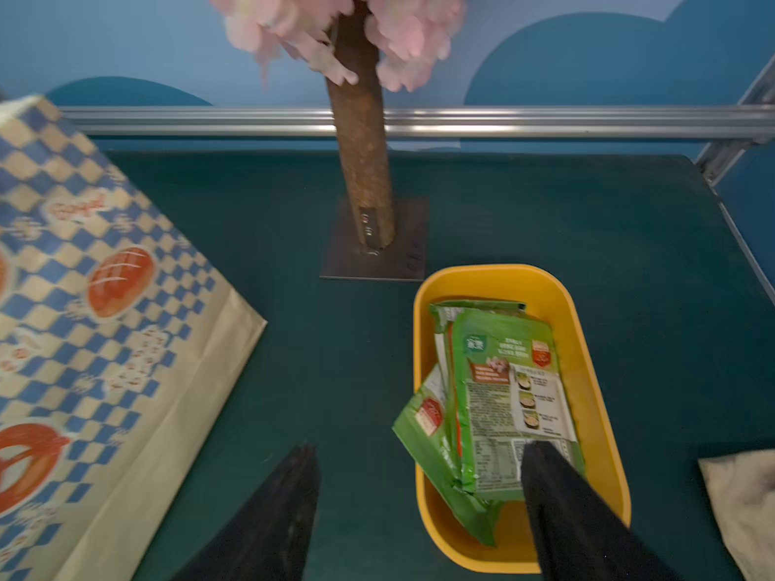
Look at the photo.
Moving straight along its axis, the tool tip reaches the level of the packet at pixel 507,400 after 17 cm.
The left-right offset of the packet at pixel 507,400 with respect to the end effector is 9 cm to the right.
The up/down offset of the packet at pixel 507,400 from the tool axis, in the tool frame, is 15 cm down.
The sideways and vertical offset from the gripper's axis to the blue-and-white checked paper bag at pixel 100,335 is 22 cm to the left and 5 cm down.
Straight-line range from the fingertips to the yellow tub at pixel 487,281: 30 cm.
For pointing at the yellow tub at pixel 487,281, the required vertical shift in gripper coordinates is down.
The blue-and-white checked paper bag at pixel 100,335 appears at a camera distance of 23 cm.
